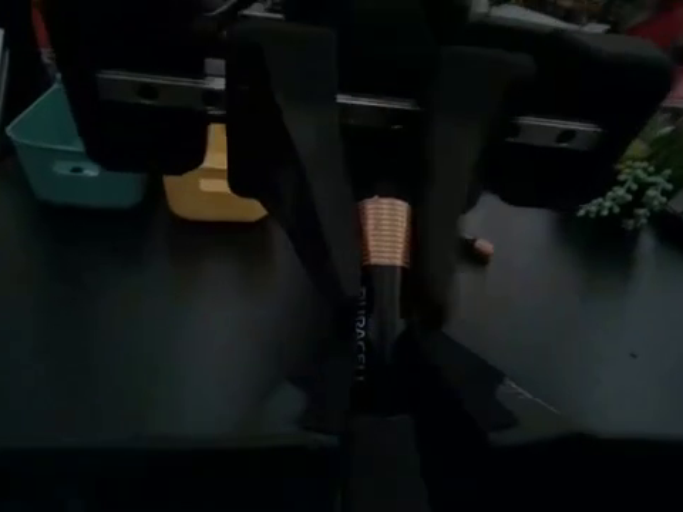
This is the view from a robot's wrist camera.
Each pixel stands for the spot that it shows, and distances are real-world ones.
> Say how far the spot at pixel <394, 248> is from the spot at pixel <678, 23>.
3388mm
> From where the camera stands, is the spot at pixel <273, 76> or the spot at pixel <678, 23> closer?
the spot at pixel <273, 76>
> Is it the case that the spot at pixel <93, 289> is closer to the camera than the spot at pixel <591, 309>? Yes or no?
yes
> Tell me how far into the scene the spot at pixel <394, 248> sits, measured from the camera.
103mm
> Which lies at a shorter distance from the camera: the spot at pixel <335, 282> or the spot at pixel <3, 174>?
the spot at pixel <335, 282>
